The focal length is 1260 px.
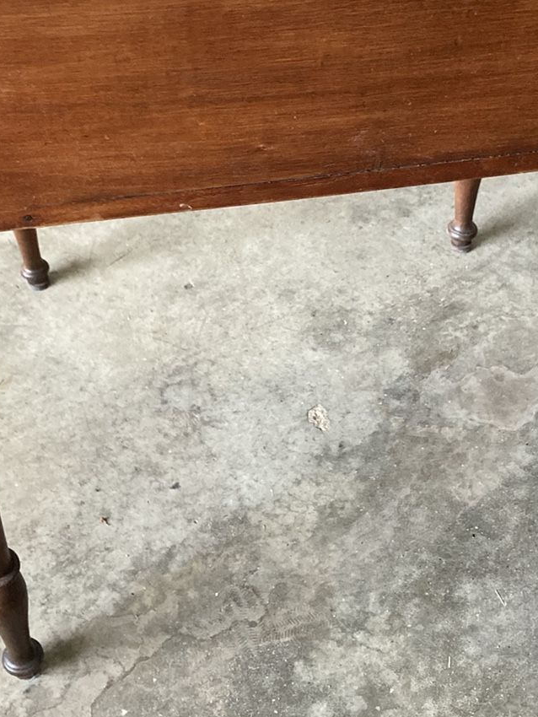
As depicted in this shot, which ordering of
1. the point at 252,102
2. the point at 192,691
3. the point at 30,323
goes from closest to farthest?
the point at 252,102, the point at 192,691, the point at 30,323

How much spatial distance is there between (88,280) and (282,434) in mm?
439

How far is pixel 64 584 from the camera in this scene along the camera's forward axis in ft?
5.12

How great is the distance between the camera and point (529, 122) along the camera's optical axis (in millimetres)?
1020

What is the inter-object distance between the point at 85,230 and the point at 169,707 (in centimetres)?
86

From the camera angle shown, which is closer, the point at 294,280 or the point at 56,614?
the point at 56,614

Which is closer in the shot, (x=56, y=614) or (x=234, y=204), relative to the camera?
(x=234, y=204)

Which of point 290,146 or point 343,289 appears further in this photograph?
point 343,289

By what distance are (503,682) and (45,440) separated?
0.67 meters

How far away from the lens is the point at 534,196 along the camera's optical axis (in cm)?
204

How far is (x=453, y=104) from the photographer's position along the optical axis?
1000 mm

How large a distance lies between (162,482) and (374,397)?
313 mm

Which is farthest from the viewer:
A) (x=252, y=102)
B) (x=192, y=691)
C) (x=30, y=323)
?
(x=30, y=323)

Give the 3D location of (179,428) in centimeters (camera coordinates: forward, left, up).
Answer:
(172, 12, -9)

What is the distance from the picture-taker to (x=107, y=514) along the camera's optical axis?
64.1 inches

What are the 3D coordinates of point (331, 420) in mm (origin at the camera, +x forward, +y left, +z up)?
(1716, -85, -82)

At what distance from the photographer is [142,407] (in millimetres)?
1743

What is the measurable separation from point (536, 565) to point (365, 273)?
0.56m

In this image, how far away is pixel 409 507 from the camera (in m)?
1.61

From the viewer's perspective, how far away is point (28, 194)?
997 millimetres

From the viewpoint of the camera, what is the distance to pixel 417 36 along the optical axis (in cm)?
95

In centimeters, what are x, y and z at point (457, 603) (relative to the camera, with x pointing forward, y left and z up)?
(151, -22, -28)

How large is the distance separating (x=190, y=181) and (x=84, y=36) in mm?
158
